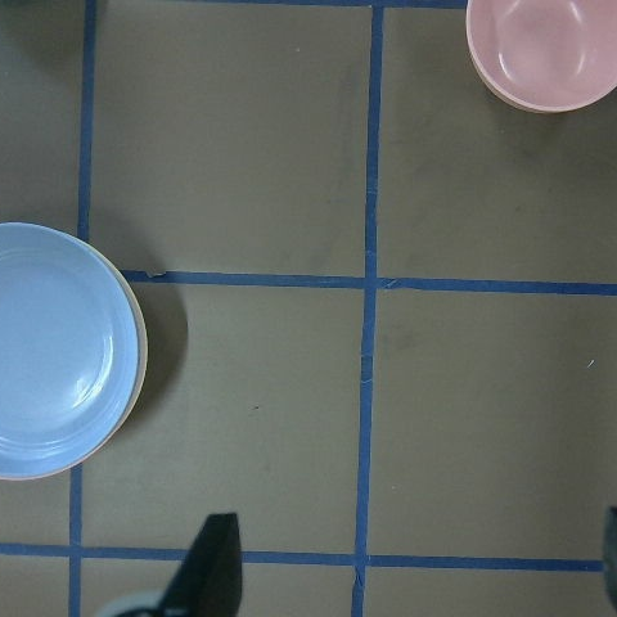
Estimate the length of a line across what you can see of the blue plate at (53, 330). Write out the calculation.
Actual size ≈ 19.8 cm
Edges: (53, 230), (53, 472)
Apparent size = 472 - 230 = 242 px
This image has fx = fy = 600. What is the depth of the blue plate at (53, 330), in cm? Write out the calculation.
Depth = focal length × actual size / apparent size = 600 × 19.8 / 242 = 49.1 cm
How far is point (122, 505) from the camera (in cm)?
51.5
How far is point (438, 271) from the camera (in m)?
0.513
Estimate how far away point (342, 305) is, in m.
0.513
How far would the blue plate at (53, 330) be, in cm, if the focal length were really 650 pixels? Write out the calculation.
Depth = focal length × actual size / apparent size = 650 × 19.8 / 242 = 53.2 cm
